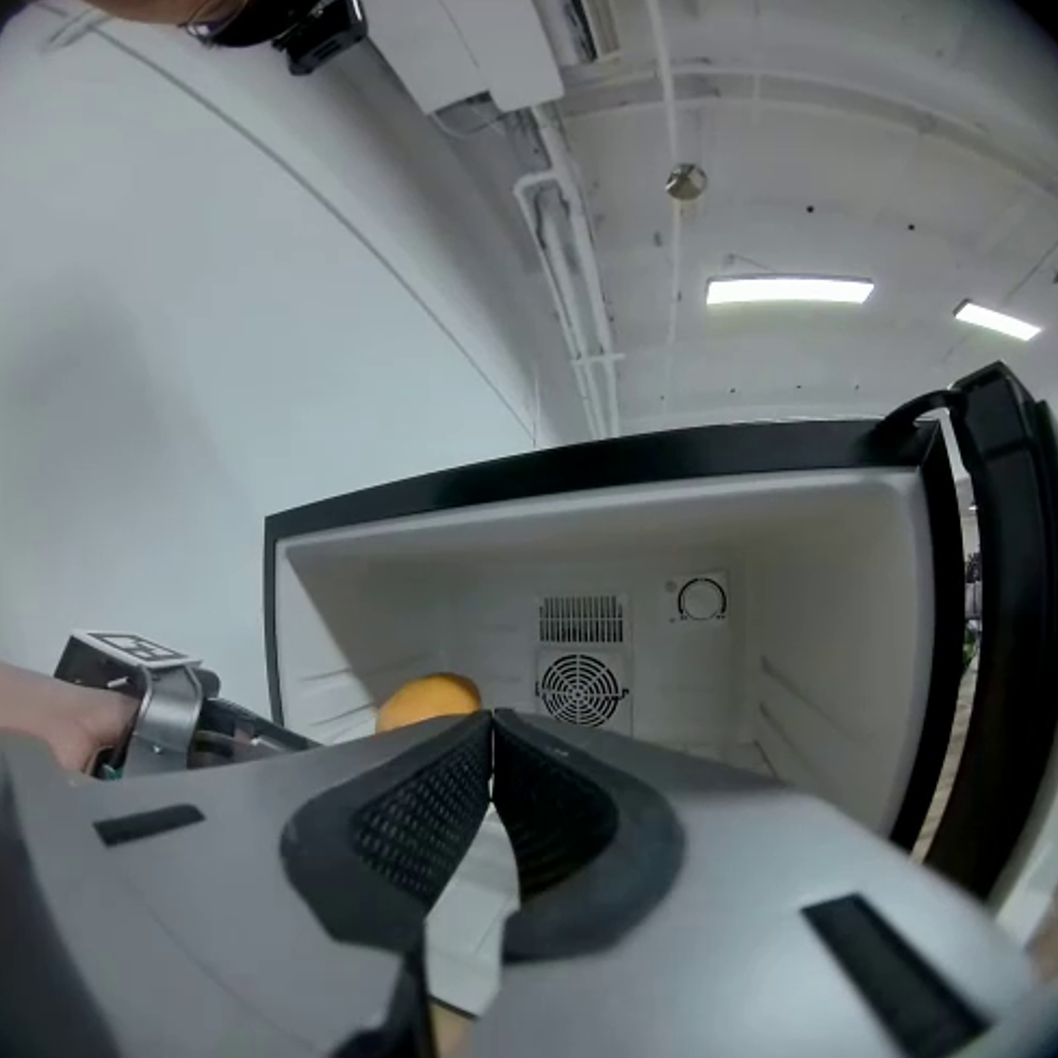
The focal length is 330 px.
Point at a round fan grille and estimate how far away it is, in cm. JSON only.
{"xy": [579, 690], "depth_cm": 30.3}
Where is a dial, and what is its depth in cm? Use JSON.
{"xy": [699, 601], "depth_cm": 27.0}
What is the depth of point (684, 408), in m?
3.610
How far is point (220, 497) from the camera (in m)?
0.397
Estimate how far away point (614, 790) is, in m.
0.060
